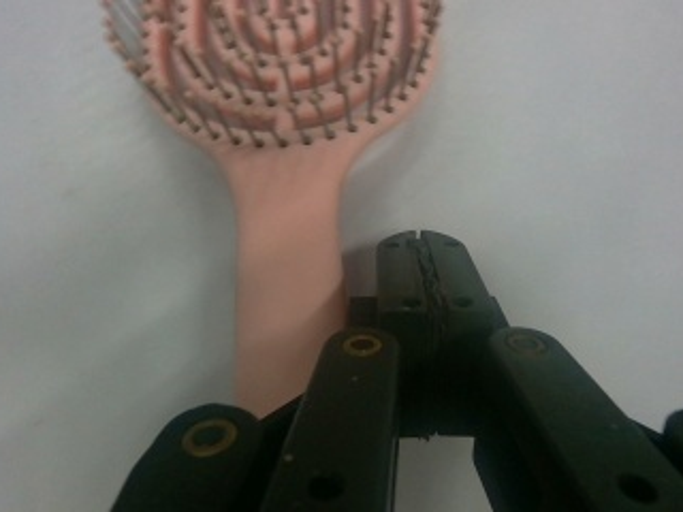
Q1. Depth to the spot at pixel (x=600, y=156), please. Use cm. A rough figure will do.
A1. 11 cm.

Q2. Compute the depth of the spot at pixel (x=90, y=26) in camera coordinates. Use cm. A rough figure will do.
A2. 12 cm.

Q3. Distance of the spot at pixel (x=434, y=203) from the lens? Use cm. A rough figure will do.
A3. 11 cm.

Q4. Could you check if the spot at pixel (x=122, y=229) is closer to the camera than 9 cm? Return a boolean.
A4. False

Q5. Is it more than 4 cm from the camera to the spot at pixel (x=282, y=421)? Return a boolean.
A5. True

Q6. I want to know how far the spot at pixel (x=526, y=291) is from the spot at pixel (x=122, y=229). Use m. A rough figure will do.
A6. 0.10 m.

